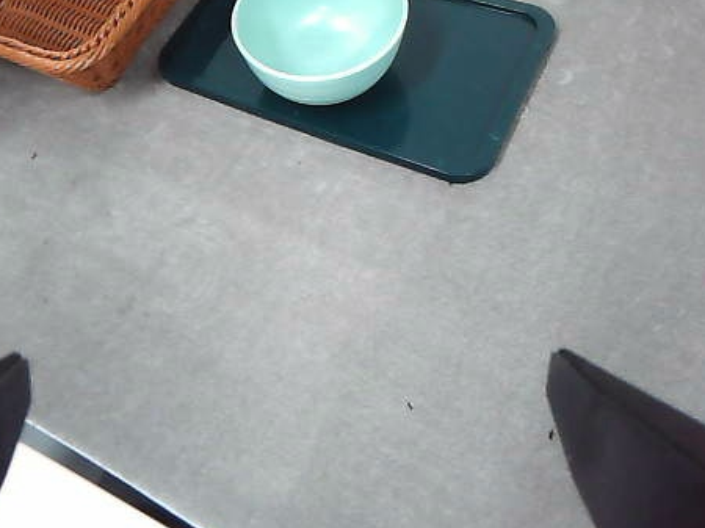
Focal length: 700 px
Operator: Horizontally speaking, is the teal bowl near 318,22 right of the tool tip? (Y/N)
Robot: Y
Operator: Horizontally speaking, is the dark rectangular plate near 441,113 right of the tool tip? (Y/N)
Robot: Y
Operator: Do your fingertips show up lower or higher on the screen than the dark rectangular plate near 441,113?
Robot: In the picture, the fingertips appear lower than the dark rectangular plate near 441,113.
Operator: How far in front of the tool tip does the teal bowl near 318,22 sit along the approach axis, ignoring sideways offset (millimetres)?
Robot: Roughly 436 millimetres ahead of the tips.
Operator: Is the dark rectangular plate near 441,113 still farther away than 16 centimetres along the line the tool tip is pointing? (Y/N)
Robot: Y
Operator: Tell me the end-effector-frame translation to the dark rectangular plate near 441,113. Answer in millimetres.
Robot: It's 105 millimetres to the right, 46 millimetres down and 373 millimetres forward in the gripper's frame.
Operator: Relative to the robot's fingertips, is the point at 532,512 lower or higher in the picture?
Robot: The point at 532,512 is lower in the picture.
